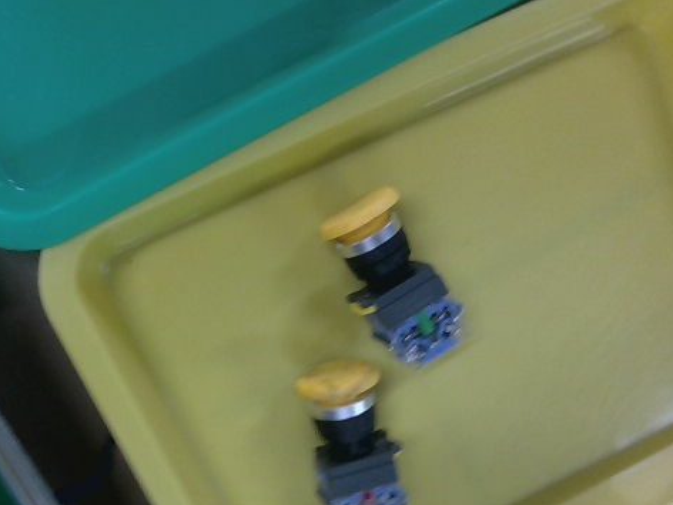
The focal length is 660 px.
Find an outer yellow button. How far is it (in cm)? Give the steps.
Position in the image: (364, 217)
Opposite edges: (328, 240), (399, 196)
Apparent size = sqrt((399 - 328)**2 + (240 - 196)**2) = 84 px
True size ~ 3.6 cm
Depth = focal length * true size / apparent size = 660 * 3.6 / 84 = 28.3 cm
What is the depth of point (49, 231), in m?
0.255
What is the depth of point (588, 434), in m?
0.348
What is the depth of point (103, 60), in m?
0.274
